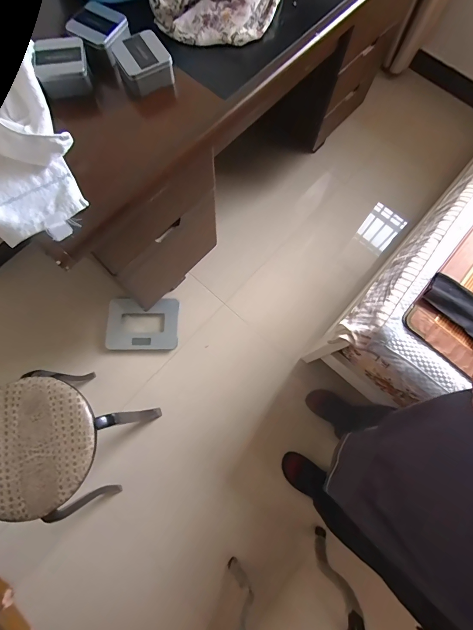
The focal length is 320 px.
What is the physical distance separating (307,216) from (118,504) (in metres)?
2.191

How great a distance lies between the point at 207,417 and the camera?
1.635 metres

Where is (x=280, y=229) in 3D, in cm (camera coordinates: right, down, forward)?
(34.9, -67.5, 249.8)

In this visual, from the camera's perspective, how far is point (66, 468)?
0.700 metres

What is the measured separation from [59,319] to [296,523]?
153.9 centimetres

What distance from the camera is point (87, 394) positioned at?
47.33 inches

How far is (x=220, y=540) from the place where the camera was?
1280mm

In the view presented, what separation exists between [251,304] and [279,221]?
0.697m

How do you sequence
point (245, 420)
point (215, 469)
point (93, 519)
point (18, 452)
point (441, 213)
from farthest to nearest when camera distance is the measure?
point (245, 420), point (215, 469), point (93, 519), point (441, 213), point (18, 452)

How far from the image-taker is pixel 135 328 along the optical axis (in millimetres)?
1255

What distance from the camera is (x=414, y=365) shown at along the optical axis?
0.765 m

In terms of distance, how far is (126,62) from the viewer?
567mm

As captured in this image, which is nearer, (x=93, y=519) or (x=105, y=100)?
(x=105, y=100)

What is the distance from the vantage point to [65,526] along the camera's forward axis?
42.66 inches

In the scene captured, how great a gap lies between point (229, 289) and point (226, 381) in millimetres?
908

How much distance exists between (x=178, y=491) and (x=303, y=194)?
80.87 inches

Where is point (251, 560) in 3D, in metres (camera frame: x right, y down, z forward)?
(0.061, 0.972, 1.253)

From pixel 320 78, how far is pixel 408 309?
35.26 inches

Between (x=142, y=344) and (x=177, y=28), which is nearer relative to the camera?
(x=177, y=28)

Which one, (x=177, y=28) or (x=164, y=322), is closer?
(x=177, y=28)

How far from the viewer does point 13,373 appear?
1.581 meters

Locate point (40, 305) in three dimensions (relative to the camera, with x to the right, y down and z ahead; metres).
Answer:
(-1.010, -0.051, 1.634)

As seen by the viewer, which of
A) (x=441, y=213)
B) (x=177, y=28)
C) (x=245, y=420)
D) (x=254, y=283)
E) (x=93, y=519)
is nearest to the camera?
(x=177, y=28)
